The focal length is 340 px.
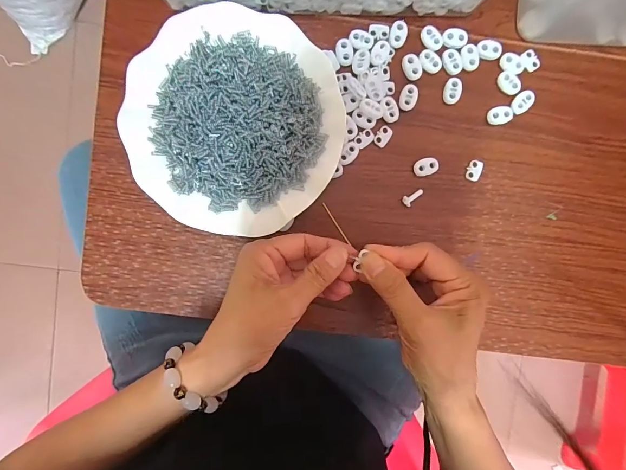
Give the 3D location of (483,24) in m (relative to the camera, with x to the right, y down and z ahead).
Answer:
(0.153, -0.190, 0.316)

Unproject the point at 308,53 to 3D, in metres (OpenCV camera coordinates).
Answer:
(-0.004, -0.155, 0.294)

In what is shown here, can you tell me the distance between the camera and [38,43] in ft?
2.59

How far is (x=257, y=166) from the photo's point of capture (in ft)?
0.97

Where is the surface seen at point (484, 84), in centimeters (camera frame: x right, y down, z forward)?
(15.7, -13.8, 32.0)

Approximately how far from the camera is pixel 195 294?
1.026 feet

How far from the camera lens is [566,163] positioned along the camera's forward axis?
1.073ft

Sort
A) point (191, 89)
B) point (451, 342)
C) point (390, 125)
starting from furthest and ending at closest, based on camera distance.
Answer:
point (390, 125) > point (191, 89) > point (451, 342)

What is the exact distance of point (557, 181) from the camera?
0.33 metres

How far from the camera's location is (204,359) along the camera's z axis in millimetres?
219

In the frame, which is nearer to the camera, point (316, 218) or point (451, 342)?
point (451, 342)

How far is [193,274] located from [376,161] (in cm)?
20.3

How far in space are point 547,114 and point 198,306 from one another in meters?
0.37

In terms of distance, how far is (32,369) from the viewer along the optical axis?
91.3cm

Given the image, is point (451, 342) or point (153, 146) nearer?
point (451, 342)

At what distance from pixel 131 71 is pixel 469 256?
0.34 meters

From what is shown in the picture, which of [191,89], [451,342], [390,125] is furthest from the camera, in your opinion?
[390,125]

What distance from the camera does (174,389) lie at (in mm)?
217

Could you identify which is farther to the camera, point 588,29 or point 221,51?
point 588,29

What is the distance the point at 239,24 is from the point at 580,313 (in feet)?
1.35

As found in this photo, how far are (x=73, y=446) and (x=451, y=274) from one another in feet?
0.98

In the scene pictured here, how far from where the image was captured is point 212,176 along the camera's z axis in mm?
292

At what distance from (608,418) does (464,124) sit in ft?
2.90
